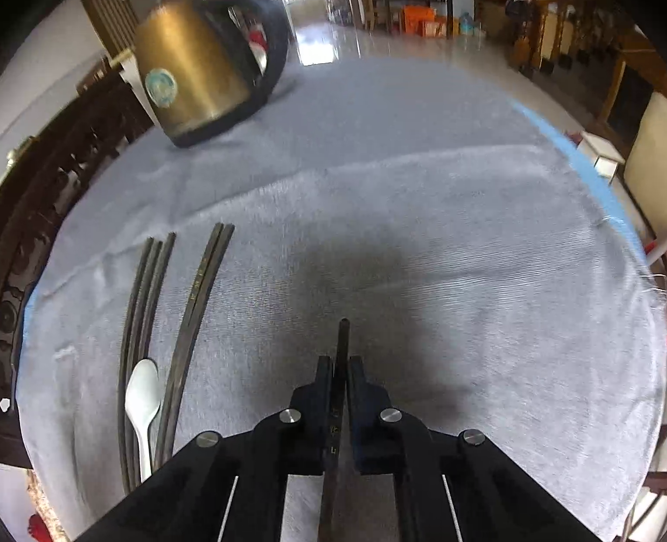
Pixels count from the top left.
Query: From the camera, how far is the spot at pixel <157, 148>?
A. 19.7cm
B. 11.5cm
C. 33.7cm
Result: C
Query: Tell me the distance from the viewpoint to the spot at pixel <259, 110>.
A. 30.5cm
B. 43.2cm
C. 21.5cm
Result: A
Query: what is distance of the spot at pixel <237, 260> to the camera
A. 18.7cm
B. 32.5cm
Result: A
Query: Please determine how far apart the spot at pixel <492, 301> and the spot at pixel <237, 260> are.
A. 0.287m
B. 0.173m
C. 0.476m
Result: B
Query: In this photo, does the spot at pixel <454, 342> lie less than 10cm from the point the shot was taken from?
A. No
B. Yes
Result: A
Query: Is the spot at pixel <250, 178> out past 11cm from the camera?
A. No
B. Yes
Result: B
